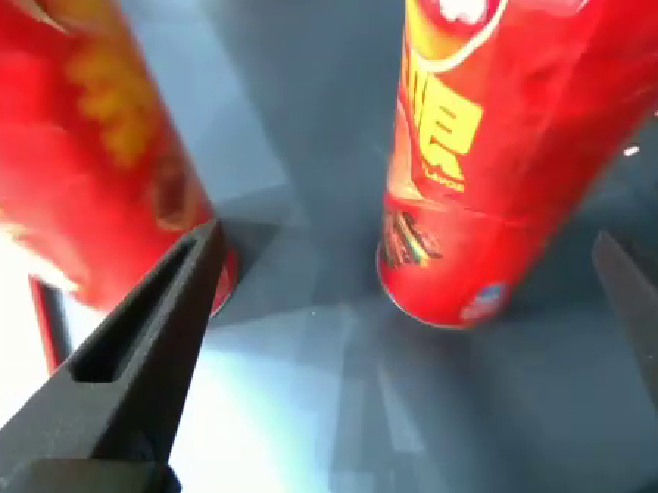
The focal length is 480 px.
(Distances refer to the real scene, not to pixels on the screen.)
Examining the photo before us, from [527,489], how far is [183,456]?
0.488ft

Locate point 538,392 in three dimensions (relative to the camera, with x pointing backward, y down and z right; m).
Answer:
(-0.216, 0.069, 0.099)

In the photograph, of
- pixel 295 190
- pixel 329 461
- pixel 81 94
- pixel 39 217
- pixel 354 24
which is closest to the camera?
pixel 81 94

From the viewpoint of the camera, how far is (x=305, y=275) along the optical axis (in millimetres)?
249

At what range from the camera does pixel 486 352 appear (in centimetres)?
22.6

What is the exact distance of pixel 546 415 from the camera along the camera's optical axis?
21.1cm

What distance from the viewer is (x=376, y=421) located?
21.2 cm

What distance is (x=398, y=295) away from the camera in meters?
0.23

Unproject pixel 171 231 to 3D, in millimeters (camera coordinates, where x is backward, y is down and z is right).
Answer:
(-168, -5, -53)

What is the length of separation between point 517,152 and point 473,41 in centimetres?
2.8

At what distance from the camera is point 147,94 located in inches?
5.31

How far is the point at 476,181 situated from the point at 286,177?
0.573 ft

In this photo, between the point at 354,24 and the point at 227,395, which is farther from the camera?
the point at 354,24

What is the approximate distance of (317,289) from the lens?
0.803 feet

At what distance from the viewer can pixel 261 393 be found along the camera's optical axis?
221mm

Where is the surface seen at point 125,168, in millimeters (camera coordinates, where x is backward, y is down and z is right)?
(-137, -21, -55)

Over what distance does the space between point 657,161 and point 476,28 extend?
186 millimetres

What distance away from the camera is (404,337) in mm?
231

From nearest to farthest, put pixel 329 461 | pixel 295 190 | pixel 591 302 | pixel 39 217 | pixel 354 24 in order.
pixel 39 217, pixel 329 461, pixel 591 302, pixel 295 190, pixel 354 24

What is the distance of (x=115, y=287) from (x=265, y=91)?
18.4 centimetres

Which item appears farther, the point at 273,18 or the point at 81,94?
the point at 273,18

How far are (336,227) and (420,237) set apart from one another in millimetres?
103

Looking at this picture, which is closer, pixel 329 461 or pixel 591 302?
pixel 329 461
